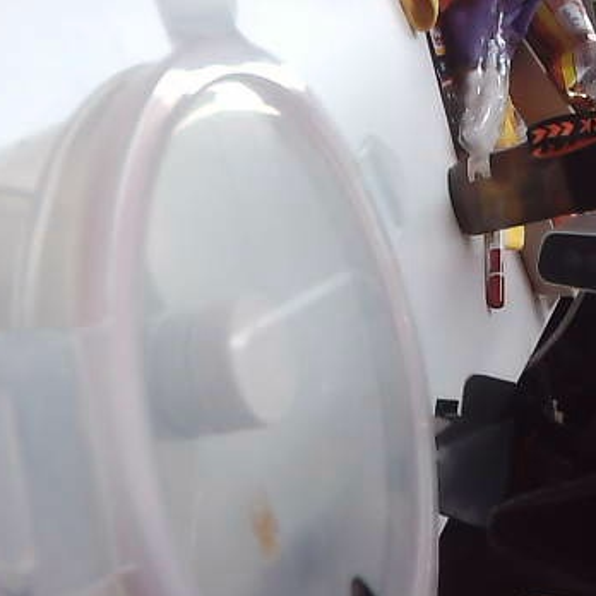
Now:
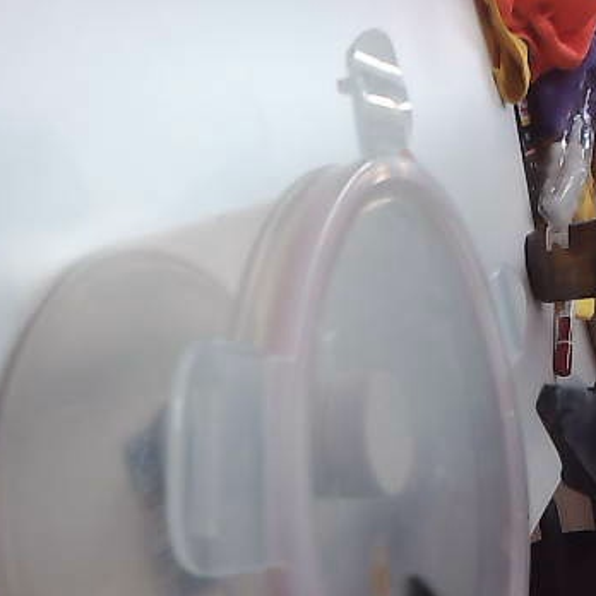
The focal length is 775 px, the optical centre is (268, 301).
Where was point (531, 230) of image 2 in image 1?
[454, 162]
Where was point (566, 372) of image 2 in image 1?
[499, 304]
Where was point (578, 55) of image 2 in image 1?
out of view
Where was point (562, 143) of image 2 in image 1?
[478, 70]
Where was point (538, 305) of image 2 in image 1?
[466, 238]
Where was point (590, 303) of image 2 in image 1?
[519, 233]
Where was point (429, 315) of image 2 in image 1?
[308, 243]
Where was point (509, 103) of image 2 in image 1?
[420, 31]
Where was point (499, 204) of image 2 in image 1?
[416, 137]
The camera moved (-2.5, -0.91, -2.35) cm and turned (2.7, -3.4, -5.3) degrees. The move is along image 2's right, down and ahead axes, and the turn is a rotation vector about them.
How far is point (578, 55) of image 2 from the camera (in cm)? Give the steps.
In image 1: out of view, so can't triangulate
Depth by eye ~ 76.4 cm
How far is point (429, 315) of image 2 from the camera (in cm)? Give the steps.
In image 1: (308, 243)
Lens distortion: small
Corrected for the turn = (308, 243) rotated by (-2.7, 3.4, 5.3) degrees = (358, 285)
Disparity in x = 358 - 429 = -71 px
Pixels from centre = 358 - 268 = 90 px
Depth = (focal length * move right - pixels from centre * move ahead) / disparity = (775 * (-2.5) - 90 * (-2.35)) / (-71) = (-1937.5 - (-211.5)) / (-71) = -1726 / (-71) = 24.3 cm
